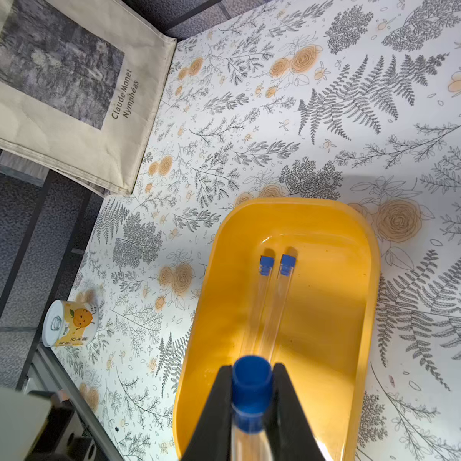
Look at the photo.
So in this frame, is the yellow tray @ (322, 343) off to the left or the right of the gripper? Answer: right
answer left or right: which way must the floral table cover @ (338, 100) move to be horizontally centred in the image? Answer: left
Which direction on screen, down or up, brings the yellow tray @ (322, 343) to the floral table cover @ (338, 100)? Answer: up
would the gripper's fingertips end up short of the yellow tray @ (322, 343) after going 30 cm forward? Answer: nope
